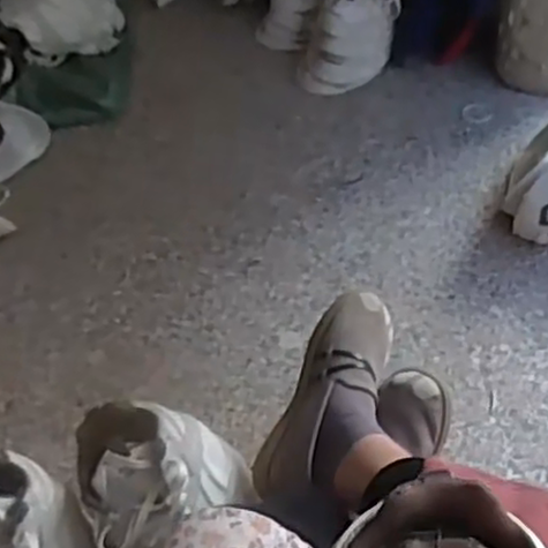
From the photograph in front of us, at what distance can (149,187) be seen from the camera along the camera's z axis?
1346 mm

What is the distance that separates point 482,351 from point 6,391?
2.026ft

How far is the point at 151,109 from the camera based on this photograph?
1525mm

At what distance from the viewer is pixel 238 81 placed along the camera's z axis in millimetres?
1607

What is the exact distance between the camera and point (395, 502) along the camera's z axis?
1.281 feet

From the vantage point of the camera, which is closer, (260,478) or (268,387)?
(260,478)

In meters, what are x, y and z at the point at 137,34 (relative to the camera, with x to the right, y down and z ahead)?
(-0.262, -0.476, 1.729)

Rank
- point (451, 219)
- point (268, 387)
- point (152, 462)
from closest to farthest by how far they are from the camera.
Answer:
point (152, 462), point (268, 387), point (451, 219)

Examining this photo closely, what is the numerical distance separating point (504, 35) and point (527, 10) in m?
0.065

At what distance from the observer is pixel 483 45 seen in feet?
4.891

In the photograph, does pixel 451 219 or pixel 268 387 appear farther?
pixel 451 219

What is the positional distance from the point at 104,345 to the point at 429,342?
432mm

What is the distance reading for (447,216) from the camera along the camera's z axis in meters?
1.249

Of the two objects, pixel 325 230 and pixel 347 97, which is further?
pixel 347 97

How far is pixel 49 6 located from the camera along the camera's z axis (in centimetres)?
157.0

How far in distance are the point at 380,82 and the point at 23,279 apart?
733 millimetres

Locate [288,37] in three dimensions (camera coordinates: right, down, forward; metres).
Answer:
(0.035, -0.460, 1.638)

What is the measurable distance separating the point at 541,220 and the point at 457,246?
13.5 centimetres

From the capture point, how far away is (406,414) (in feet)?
2.698

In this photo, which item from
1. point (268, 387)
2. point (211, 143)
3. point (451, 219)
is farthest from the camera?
point (211, 143)

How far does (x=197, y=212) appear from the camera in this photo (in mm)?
1302

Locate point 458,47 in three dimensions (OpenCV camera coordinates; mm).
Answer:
(349, -426, 1525)

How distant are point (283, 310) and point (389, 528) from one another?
75.7cm
